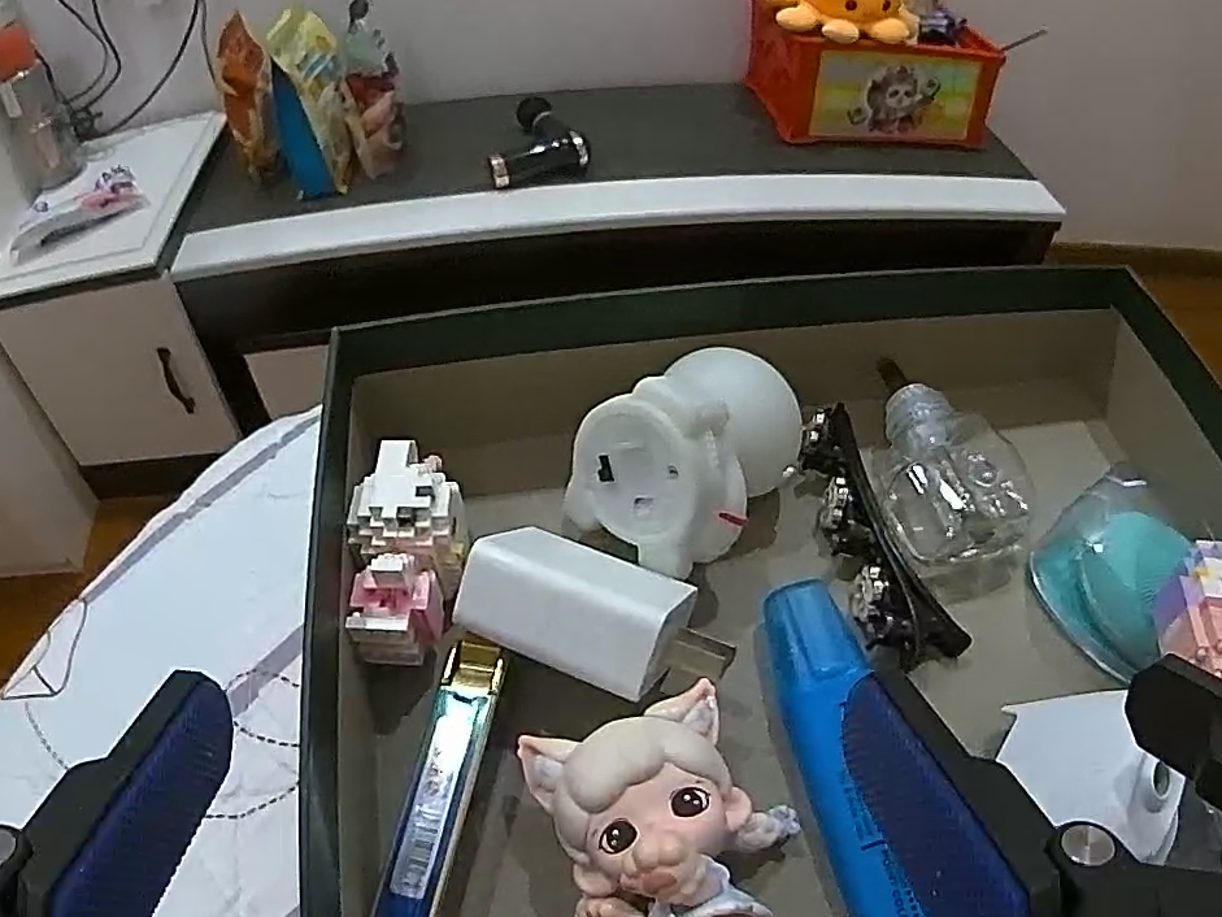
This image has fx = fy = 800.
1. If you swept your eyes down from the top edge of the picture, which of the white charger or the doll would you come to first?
the white charger
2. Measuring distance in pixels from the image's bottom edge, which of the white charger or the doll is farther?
the white charger
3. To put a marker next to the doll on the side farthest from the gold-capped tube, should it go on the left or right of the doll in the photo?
right
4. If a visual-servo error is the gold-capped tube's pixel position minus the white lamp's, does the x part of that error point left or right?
left
